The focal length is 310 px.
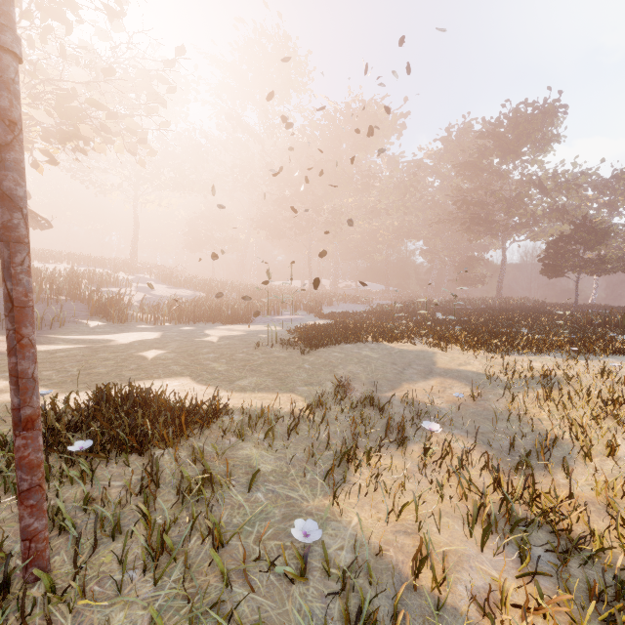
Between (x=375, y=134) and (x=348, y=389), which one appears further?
(x=375, y=134)

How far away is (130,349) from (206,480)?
8.98 meters

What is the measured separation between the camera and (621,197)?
4325 centimetres

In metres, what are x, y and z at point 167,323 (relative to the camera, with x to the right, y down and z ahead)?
(-8.51, 0.66, 18.33)

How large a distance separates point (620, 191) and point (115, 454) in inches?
2475

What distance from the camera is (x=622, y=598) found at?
8.76 feet

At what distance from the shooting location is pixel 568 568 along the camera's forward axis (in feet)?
9.57

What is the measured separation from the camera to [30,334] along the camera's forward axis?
88.1 inches

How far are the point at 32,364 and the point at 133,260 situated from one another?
152 ft

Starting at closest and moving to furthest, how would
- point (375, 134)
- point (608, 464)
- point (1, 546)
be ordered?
point (1, 546) < point (608, 464) < point (375, 134)

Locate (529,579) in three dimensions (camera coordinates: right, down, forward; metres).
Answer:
(1.91, 2.35, 2.75)

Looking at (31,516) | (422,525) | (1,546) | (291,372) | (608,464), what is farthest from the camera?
(291,372)

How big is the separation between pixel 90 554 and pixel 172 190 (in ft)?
155

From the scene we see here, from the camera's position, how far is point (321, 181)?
46594 millimetres

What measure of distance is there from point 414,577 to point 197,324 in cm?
1757

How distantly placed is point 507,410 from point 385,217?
5571cm

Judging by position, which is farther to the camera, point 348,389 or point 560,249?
point 560,249

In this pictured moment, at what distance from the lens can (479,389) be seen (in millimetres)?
7941

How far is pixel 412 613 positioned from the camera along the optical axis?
2.35m

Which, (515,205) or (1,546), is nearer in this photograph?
(1,546)

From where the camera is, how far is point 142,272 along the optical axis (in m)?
38.2

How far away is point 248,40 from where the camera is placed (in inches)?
1903

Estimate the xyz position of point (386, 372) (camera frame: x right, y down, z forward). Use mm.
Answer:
(2127, 1733, 9016)
